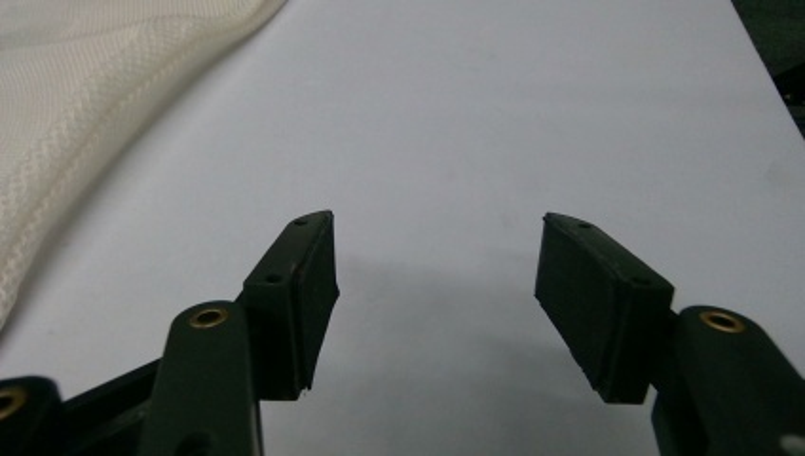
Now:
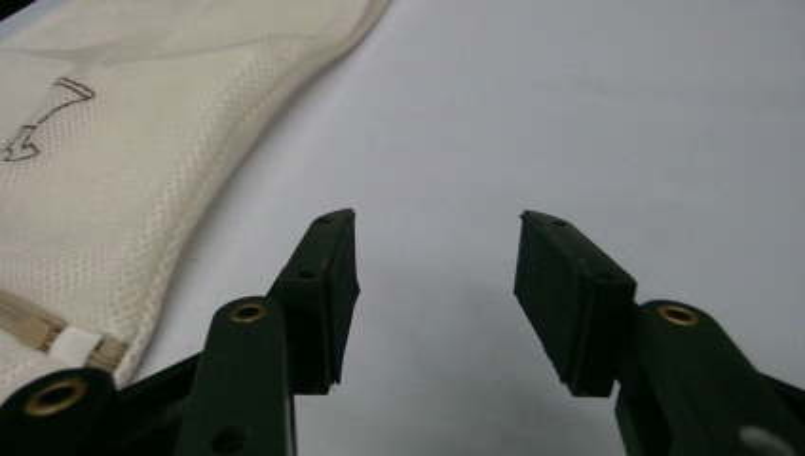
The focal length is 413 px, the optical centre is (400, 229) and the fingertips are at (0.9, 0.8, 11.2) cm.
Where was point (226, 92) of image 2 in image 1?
[103, 67]
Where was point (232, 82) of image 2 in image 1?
[109, 58]
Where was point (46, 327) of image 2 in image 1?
out of view
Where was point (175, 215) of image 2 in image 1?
[35, 194]
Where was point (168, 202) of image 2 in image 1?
[25, 180]
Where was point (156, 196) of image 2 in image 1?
[10, 174]
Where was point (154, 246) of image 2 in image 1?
[7, 226]
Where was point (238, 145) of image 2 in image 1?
[119, 124]
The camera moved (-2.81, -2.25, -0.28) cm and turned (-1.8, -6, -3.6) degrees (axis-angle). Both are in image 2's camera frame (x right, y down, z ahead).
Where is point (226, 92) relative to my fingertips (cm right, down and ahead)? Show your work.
Match in image 1: (103, 67)
Lens distortion: small
Without the rotation = (103, 67) rotated by (1.8, 6, 3.6) degrees = (171, 47)
Shift in x = 171 - 226 = -55 px
Pixels from centre = 171 - 400 = -229 px
Depth = (focal length · move right - pixels from centre · move ahead) / shift = (413 · (-2.81) - (-229) · (-0.28)) / (-55) = (-1160.53 - 64.12) / (-55) = -1224.65 / (-55) = 22.3 cm
Right of the camera = (x - centre x) · depth / focal length = (226 - 400) · 22.3 / 413 = -9.4 cm
Down from the camera = (y - centre y) · depth / focal length = (92 - 229) · 22.3 / 413 = -7.4 cm
From the fingertips = (right, down, depth) - fingertips = (-9.4, -7.4, 22.3) - (0.9, 0.8, 11.2) = (-10.3, -8.2, 11.1) cm
Would the fingertips close on that exact spot? no
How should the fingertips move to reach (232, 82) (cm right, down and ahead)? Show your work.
Match in image 1: (109, 58)
Lens distortion: small
Without the rotation = (109, 58) rotated by (1.8, 6, 3.6) degrees = (177, 38)
Shift in x = 177 - 232 = -55 px
Pixels from centre = 177 - 400 = -223 px
Depth = (focal length · move right - pixels from centre · move ahead) / shift = (413 · (-2.81) - (-223) · (-0.28)) / (-55) = (-1160.53 - 62.44) / (-55) = -1222.97 / (-55) = 22.2 cm
Right of the camera = (x - centre x) · depth / focal length = (232 - 400) · 22.2 / 413 = -9.0 cm
Down from the camera = (y - centre y) · depth / focal length = (82 - 229) · 22.2 / 413 = -7.9 cm
From the fingertips = (right, down, depth) - fingertips = (-9.0, -7.9, 22.2) - (0.9, 0.8, 11.2) = (-9.9, -8.7, 11.0) cm
Would the fingertips close on that exact spot? no
